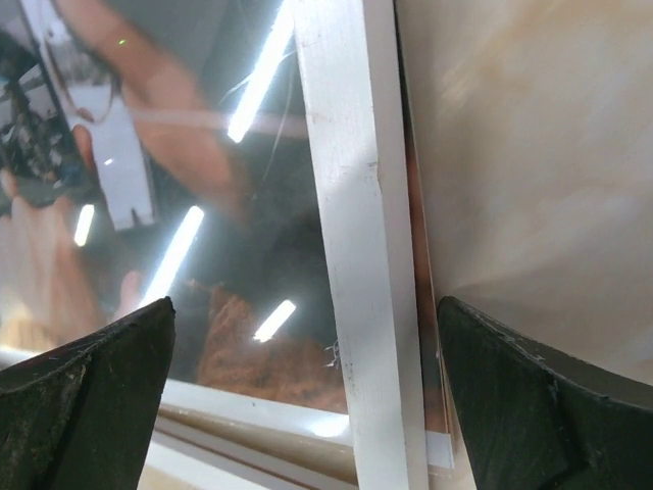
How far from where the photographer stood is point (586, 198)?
117mm

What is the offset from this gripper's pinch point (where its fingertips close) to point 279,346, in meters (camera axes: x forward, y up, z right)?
(0.036, -0.021, -0.013)

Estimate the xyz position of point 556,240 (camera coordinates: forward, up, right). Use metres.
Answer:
(0.125, 0.001, 0.065)

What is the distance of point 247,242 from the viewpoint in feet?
0.57

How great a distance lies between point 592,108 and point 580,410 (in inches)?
2.97

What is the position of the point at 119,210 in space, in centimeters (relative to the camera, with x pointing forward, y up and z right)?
(20.8, 1.6, -9.9)

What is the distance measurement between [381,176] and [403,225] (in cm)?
1.8

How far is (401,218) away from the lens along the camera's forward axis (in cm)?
13.3

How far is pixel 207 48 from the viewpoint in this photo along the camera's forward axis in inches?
6.07

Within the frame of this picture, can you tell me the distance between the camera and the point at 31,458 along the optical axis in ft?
0.23

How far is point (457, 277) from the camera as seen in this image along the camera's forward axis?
0.14m

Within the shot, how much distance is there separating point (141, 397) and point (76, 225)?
150 millimetres

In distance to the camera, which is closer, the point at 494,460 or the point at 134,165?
the point at 494,460

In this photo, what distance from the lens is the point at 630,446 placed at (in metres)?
0.06

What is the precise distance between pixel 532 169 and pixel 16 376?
129 millimetres

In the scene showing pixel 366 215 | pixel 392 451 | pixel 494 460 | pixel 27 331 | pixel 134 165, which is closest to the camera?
pixel 494 460

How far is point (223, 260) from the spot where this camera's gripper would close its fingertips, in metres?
0.05

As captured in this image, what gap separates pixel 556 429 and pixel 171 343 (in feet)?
0.37

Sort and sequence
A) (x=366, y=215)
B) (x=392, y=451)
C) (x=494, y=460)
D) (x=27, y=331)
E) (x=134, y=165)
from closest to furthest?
(x=494, y=460), (x=366, y=215), (x=392, y=451), (x=134, y=165), (x=27, y=331)

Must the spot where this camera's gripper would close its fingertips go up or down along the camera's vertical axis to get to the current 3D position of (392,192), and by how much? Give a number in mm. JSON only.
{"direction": "up", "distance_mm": 37}

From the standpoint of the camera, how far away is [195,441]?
22.8 centimetres

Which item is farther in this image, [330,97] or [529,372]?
[330,97]

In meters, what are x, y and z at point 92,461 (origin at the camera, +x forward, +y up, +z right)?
(0.091, -0.046, -0.049)

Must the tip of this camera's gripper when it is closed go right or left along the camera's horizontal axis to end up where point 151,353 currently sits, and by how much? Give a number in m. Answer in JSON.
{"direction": "left", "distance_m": 0.043}

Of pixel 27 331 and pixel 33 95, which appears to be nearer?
pixel 33 95

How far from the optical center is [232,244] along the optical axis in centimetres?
18.0

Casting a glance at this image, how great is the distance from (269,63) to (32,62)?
0.454 ft
